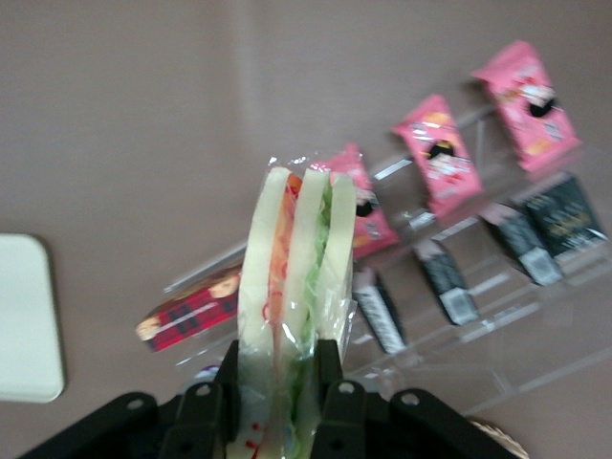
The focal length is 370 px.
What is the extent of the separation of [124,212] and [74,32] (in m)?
0.241

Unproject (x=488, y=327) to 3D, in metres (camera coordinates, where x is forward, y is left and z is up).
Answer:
(0.489, -0.238, -0.130)

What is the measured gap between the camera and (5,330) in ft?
1.849

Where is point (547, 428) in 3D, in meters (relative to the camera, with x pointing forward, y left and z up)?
(0.508, -0.330, -0.277)

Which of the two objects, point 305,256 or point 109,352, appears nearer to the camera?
point 305,256

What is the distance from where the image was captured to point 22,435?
602 mm

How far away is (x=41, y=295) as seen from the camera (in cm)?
54.5

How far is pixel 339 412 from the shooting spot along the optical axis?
95mm

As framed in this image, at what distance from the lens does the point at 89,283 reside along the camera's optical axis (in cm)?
53.9

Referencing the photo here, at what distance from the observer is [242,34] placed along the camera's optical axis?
45.4 cm

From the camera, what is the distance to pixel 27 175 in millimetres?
517

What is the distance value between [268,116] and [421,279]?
0.286m

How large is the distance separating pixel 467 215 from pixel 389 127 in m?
0.148

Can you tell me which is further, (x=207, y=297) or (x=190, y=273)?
(x=190, y=273)

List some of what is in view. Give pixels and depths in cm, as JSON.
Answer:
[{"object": "sandwich", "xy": [295, 269], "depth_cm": 15.1}]

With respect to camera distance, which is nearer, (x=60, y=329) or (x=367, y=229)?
(x=367, y=229)

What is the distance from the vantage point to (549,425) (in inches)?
19.96

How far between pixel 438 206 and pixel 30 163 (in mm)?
551
